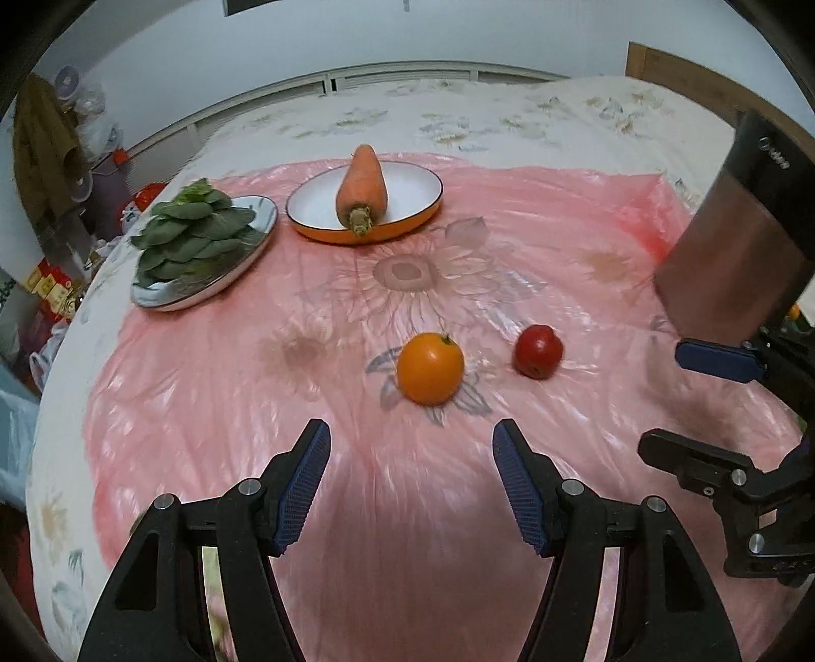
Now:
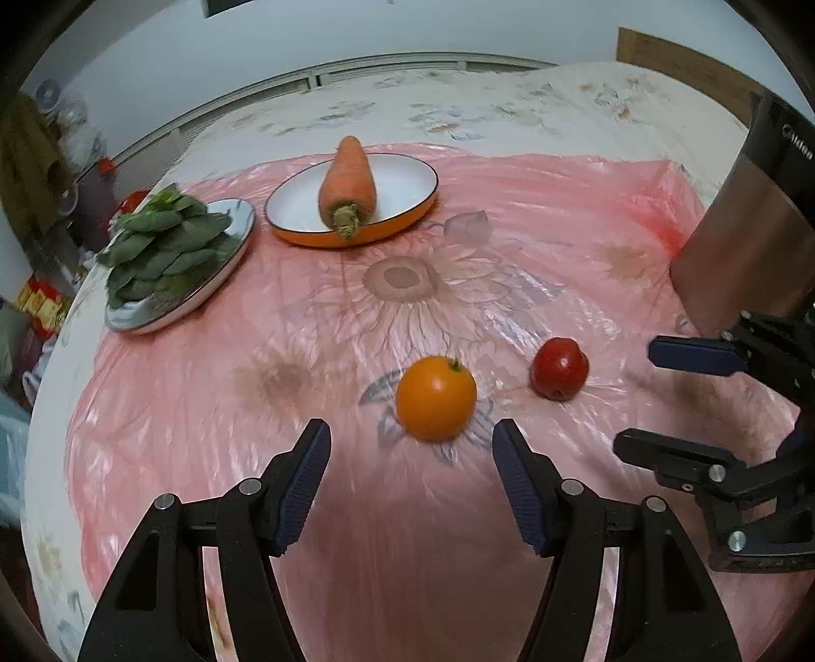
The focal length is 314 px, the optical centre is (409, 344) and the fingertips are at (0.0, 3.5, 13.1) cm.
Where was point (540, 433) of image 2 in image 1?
[518, 403]
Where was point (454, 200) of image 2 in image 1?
[456, 207]
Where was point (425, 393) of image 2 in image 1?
[421, 362]
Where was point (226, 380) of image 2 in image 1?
[250, 349]
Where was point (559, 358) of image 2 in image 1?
[537, 342]
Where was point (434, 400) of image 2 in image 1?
[428, 369]
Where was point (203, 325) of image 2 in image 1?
[229, 304]
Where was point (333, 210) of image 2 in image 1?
[349, 211]
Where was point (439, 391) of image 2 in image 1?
[433, 360]
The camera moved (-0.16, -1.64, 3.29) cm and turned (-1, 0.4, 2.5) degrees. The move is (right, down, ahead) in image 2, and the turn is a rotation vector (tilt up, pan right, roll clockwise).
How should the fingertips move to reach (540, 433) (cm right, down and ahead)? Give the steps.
Match in image 1: (518, 403)
Lens distortion: too large to triangulate
Depth ≈ 15.1 cm
Right of the camera ≈ 6.9 cm
Down from the camera ≈ 4.7 cm
From the fingertips = (right, down, depth) − fingertips = (6.9, 4.7, 15.1) − (0.0, 3.5, 13.1) = (6.9, 1.2, 2.0) cm
If I closed now, would that point be between the fingertips? no
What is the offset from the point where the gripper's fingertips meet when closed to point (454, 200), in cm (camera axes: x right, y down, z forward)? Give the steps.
Match in image 1: (456, 207)
Lens distortion: small
Corrected for the turn = (456, 207) rotated by (1, -0.4, -2.5) degrees = (448, 199)
Disparity in x = 448 − 454 = -6 px, too small to triangulate
Depth ≈ 27.6 cm
Right of the camera ≈ 4.4 cm
Down from the camera ≈ -13.8 cm
From the fingertips = (right, down, depth) − fingertips = (4.4, -13.8, 27.6) − (0.0, 3.5, 13.1) = (4.4, -17.3, 14.5) cm
If I closed now, would that point be between the fingertips? no
